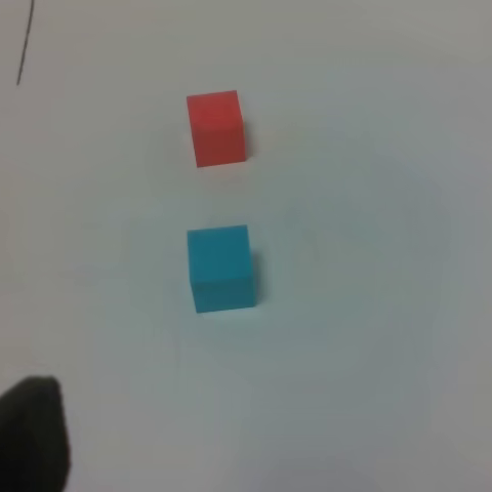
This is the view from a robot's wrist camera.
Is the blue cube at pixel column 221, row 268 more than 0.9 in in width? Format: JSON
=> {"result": true}
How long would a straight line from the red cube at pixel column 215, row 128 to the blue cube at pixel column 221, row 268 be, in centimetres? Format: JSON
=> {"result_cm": 13.6}
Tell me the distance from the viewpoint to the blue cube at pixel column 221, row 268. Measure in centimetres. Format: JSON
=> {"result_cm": 39.7}
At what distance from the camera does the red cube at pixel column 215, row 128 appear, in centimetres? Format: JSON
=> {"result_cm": 48.2}
